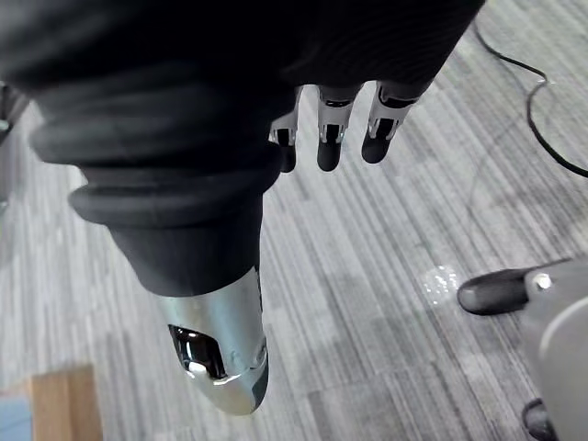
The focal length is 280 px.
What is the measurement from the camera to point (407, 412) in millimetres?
530

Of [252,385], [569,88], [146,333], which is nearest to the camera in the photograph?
[252,385]

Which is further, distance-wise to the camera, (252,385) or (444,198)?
(444,198)

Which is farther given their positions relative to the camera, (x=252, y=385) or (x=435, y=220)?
(x=435, y=220)

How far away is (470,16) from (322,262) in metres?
0.613

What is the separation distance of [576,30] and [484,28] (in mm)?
163

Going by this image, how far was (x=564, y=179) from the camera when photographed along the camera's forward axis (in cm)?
49.2

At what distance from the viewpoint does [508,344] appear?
0.481 m

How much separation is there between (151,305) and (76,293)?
47.4 centimetres

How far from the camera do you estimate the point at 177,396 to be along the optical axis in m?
0.798

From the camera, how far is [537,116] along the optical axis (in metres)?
0.527

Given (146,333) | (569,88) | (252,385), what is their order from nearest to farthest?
(252,385) → (569,88) → (146,333)

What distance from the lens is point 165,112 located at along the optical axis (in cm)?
4.0

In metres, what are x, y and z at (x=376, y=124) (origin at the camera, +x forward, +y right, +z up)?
(0.116, 0.037, 0.044)

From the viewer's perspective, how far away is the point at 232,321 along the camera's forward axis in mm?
62

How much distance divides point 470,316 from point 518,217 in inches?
7.93

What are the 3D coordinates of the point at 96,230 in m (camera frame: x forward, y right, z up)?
(1.121, -0.770, 0.001)

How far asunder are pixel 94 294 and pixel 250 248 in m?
1.275

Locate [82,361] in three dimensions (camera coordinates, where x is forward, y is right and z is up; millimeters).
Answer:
(1056, -782, -499)

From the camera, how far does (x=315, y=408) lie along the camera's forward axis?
60.9 centimetres

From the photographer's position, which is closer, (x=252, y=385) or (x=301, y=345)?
(x=252, y=385)

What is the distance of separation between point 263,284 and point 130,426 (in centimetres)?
66.8

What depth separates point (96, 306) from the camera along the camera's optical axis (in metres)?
1.054
